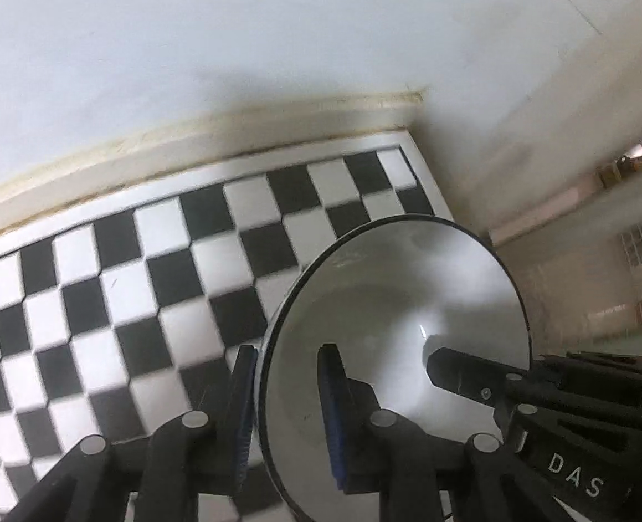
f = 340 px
### Estimate the true distance between the spot at column 519, row 487 and the white wall at column 174, row 26. Use a full sentence.
The direct distance between the spot at column 519, row 487 and the white wall at column 174, row 26 works out to 239 mm.

### Estimate the true distance between the spot at column 373, row 359 and the spot at column 540, row 266. Use a full sentence.
The direct distance between the spot at column 373, row 359 and the spot at column 540, row 266 works out to 315 mm.

### Estimate the true distance between the spot at column 553, row 308 and the spot at column 510, row 16. Use a full sentence.
The direct distance between the spot at column 553, row 308 and the spot at column 510, row 16 works out to 329 mm.

### Estimate the true distance between the spot at column 439, row 78 and the spot at column 8, row 215. Use a full sentence.
The direct distance between the spot at column 439, row 78 and the spot at column 8, row 215 works out to 416 mm.

### Estimate the depth separation of the spot at column 510, row 16 relative to the white wall at column 174, row 26. Use a full sentence.
The extra depth of the spot at column 510, row 16 over the white wall at column 174, row 26 is 62 mm.

### Say the depth of the spot at column 373, row 359. Use a full sentence.
The photo places the spot at column 373, row 359 at a depth of 165 mm.

### How far away from the viewer does the spot at column 540, row 266 sit? Use a full sentence.
The spot at column 540, row 266 appears at a camera distance of 358 mm.

